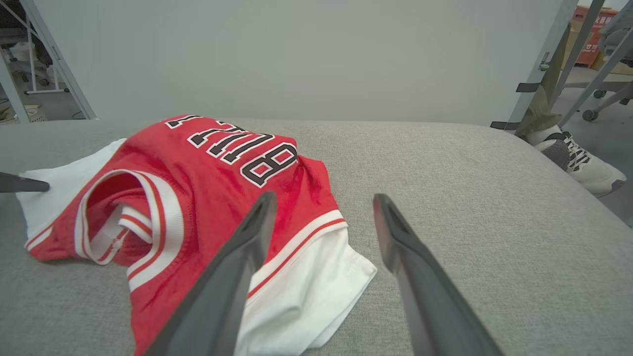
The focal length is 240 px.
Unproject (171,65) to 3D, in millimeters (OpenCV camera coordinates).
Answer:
(-366, -283, 601)

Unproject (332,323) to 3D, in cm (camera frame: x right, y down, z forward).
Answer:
(1.0, 9.4, 15.4)

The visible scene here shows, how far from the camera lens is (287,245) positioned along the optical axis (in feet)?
0.612

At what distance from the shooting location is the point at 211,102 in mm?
646

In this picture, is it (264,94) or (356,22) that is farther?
(264,94)

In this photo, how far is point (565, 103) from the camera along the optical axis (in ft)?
4.809

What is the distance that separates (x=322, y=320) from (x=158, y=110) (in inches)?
29.91

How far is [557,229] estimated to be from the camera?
22.6cm

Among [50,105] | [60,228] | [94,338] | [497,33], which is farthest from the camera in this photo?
[50,105]

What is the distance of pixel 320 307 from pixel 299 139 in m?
0.246

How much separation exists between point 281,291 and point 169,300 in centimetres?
7.9

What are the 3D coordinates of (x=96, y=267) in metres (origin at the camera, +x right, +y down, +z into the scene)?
(-0.178, 0.073, 0.189)

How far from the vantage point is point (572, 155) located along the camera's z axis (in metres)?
0.639

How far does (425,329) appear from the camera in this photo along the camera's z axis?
0.192 ft

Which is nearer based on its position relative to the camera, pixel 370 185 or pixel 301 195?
pixel 301 195

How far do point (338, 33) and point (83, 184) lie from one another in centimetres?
50.1

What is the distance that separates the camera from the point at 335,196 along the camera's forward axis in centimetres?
25.3

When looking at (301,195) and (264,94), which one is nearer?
(301,195)

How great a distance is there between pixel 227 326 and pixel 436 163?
0.307 meters

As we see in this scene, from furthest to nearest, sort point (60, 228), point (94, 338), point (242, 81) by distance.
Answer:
point (242, 81) > point (60, 228) > point (94, 338)

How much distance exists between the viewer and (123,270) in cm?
18.7

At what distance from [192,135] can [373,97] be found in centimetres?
46.6

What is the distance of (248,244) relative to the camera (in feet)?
0.257
